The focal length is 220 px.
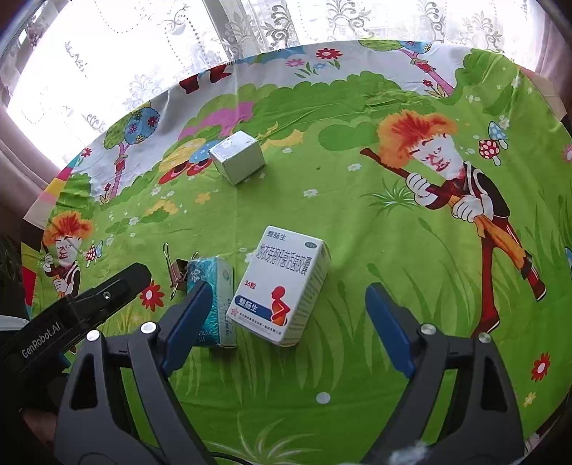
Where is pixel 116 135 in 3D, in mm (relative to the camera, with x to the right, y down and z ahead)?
(-393, -197, 355)

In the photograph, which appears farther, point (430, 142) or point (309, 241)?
point (430, 142)

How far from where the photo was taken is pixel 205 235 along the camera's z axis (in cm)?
20.9

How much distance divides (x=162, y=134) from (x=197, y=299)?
0.381 meters

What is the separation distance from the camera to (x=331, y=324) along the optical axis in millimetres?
142

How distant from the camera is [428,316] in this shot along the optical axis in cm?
12.5

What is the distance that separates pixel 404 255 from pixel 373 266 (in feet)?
0.089

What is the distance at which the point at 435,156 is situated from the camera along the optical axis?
0.191 metres

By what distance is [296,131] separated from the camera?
253 millimetres

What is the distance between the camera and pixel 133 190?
0.298 meters

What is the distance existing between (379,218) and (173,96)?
41.6 cm

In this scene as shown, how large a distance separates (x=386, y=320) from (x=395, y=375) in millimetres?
72

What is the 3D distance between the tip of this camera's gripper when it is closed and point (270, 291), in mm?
14

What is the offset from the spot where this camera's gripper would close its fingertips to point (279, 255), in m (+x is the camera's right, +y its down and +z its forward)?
(-0.008, -0.016, 0.004)

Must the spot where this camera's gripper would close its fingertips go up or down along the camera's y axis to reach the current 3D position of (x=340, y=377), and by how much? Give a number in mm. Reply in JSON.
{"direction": "down", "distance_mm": 70}

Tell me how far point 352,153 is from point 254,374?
223 mm

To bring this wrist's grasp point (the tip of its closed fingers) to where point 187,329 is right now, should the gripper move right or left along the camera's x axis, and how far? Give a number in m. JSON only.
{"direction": "left", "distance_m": 0.046}

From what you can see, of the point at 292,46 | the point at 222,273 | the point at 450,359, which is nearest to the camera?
the point at 450,359

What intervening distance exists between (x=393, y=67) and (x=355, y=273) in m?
0.330

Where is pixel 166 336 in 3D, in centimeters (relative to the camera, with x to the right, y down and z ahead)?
(-4.7, 4.4, 6.6)

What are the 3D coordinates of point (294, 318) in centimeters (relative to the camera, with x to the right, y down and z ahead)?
(0.3, 5.4, 11.6)

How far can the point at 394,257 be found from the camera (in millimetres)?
155

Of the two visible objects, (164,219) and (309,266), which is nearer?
(309,266)

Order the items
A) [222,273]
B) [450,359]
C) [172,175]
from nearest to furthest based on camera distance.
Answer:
[450,359] < [222,273] < [172,175]

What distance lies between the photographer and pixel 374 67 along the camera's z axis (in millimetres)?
269

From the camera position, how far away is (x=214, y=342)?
0.420 ft
